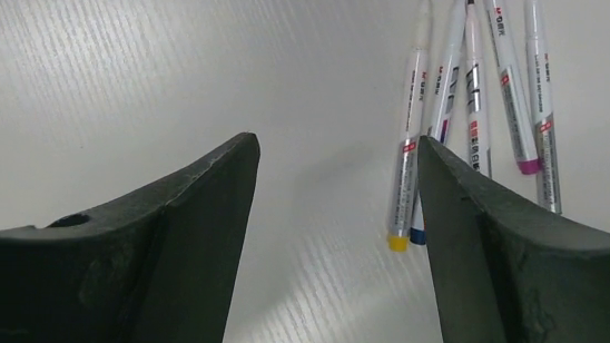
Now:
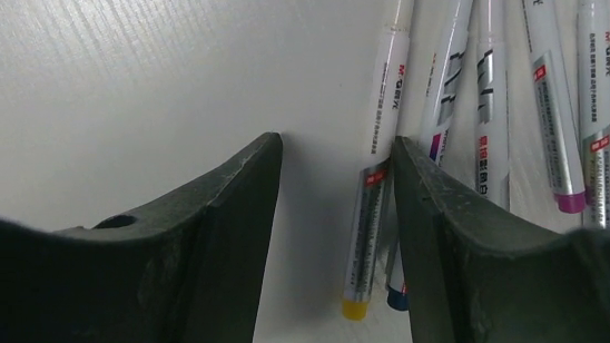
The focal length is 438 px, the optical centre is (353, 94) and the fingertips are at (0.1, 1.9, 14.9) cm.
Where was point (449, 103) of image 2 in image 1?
[452, 98]
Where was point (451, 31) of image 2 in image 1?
[450, 53]
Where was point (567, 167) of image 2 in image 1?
[525, 142]
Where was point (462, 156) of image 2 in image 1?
[460, 134]
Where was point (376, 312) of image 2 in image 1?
[411, 246]
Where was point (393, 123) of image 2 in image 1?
[420, 110]
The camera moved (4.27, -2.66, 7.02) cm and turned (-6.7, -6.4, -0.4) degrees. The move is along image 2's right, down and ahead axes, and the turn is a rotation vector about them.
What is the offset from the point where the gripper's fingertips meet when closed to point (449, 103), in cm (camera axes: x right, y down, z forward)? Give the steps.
Match in image 1: (452, 98)
Lens distortion: small
Without the rotation = (452, 98) rotated by (6.7, 6.4, 0.4) degrees = (506, 47)
Parallax in x = 506 - 449 = 57 px
Pixels from centre = 506 - 353 = 153 px
Depth = (focal length * move right - pixels from centre * move ahead) / parallax = (438 * 4.27 - 153 * 7.02) / 57 = (1870.26 - 1074.06) / 57 = 796.2 / 57 = 14.0 cm
Right of the camera = (x - centre x) * depth / focal length = (449 - 353) * 14.0 / 438 = 3.1 cm
Down from the camera = (y - centre y) * depth / focal length = (103 - 94) * 14.0 / 438 = 0.3 cm
Offset = (right, down, depth) - fingertips = (3.1, 0.3, 14.0) - (0.1, 1.9, 14.9) = (3.0, -1.6, -0.9) cm
Between the fingers? maybe
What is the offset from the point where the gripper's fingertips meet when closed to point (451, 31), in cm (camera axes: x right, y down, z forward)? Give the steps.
Match in image 1: (450, 53)
Lens distortion: small
Without the rotation = (450, 53) rotated by (6.7, 6.4, 0.4) degrees = (506, -1)
Parallax in x = 506 - 451 = 55 px
Pixels from centre = 506 - 353 = 153 px
Depth = (focal length * move right - pixels from centre * move ahead) / parallax = (438 * 4.27 - 153 * 7.02) / 55 = (1870.26 - 1074.06) / 55 = 796.2 / 55 = 14.5 cm
Right of the camera = (x - centre x) * depth / focal length = (451 - 353) * 14.5 / 438 = 3.2 cm
Down from the camera = (y - centre y) * depth / focal length = (31 - 94) * 14.5 / 438 = -2.1 cm
Offset = (right, down, depth) - fingertips = (3.2, -2.1, 14.5) - (0.1, 1.9, 14.9) = (3.1, -4.0, -0.4) cm
Between the fingers? no
